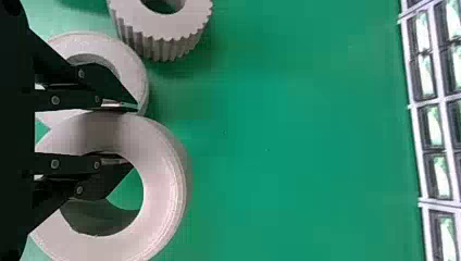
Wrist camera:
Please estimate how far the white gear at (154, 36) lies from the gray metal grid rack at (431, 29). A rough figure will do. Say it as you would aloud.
Forty-four centimetres.
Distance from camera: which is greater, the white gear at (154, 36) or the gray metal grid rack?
The gray metal grid rack.
